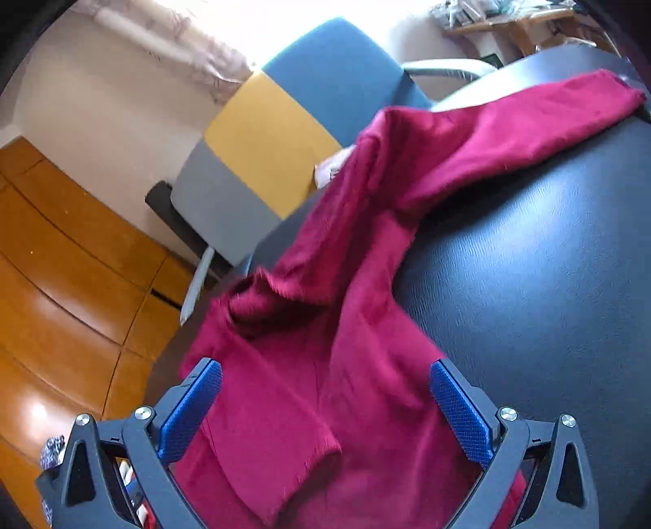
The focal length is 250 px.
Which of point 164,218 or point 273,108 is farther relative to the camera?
point 164,218

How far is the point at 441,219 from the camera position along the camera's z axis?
16.9 cm

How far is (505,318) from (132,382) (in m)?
1.414

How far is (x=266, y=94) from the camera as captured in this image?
67.7cm

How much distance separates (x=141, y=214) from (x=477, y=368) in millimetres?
1774

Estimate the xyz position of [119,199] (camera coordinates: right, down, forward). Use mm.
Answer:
(-1334, -555, 1142)

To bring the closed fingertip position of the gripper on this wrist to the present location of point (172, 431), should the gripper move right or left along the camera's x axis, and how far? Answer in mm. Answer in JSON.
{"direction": "left", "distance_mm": 51}

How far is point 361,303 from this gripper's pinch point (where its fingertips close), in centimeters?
4.3

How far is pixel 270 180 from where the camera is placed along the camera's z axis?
2.874 feet

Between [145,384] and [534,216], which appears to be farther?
[145,384]

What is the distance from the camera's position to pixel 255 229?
3.331 ft

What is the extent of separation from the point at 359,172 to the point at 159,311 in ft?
4.791

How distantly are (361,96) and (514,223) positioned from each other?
31.11 inches

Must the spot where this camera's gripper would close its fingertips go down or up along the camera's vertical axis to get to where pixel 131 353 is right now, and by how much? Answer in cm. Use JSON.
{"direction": "down", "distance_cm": 32.0}

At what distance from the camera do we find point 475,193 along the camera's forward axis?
15.5cm

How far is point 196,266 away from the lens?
5.145 feet

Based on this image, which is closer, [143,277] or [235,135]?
[235,135]

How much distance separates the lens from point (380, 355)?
13.7 centimetres

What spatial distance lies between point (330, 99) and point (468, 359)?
2.844ft

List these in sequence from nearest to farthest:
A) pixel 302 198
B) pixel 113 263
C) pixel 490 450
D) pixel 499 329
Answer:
pixel 490 450 → pixel 499 329 → pixel 302 198 → pixel 113 263

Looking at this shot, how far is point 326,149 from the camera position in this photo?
2.568ft

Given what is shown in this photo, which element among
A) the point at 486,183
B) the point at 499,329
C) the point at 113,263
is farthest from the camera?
the point at 113,263

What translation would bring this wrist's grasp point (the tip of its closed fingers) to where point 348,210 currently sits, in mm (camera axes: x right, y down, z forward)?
(14, -87, 34)

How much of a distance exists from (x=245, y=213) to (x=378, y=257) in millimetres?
930

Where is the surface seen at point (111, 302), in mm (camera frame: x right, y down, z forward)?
(-1164, 97, 987)

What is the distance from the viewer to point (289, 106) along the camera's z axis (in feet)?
2.291

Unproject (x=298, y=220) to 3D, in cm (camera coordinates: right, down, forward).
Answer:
(-4.1, -9.9, 37.4)
